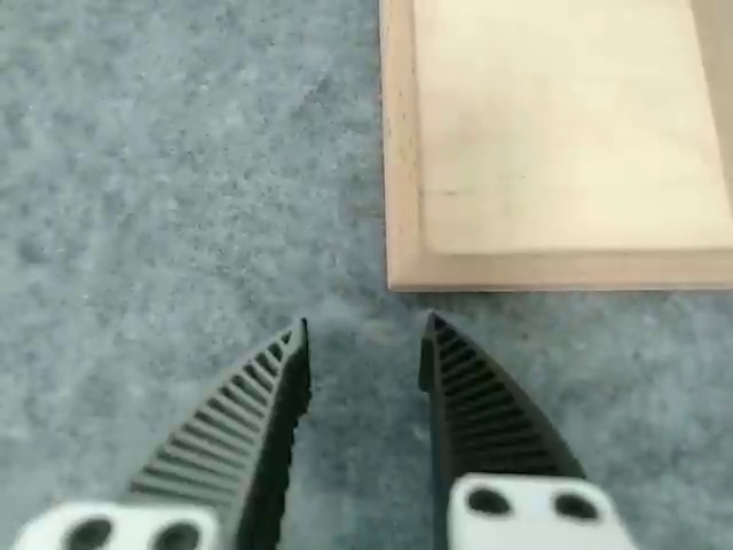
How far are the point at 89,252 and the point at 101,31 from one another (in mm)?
80

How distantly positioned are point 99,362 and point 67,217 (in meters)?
0.049

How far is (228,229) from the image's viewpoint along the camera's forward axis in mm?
169

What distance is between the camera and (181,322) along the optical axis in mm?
163

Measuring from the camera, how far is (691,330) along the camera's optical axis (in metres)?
0.160

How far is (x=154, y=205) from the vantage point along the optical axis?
171 mm

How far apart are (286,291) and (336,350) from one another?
0.024m

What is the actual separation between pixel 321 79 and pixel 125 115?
0.223 feet

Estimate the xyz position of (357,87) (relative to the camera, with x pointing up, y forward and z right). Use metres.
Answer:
(0.062, 0.178, 0.001)

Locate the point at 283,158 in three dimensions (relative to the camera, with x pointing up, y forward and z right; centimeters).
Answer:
(3.7, 17.5, -2.4)

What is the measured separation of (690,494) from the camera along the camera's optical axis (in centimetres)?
15.1

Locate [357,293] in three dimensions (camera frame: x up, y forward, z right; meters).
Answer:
(-0.008, 0.164, 0.001)

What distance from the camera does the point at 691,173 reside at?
0.170 meters

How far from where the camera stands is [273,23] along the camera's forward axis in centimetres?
18.4

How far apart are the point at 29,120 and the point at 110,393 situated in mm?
99

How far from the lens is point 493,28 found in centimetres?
18.0

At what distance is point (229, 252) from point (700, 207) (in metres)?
0.152

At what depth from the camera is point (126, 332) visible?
0.162 meters
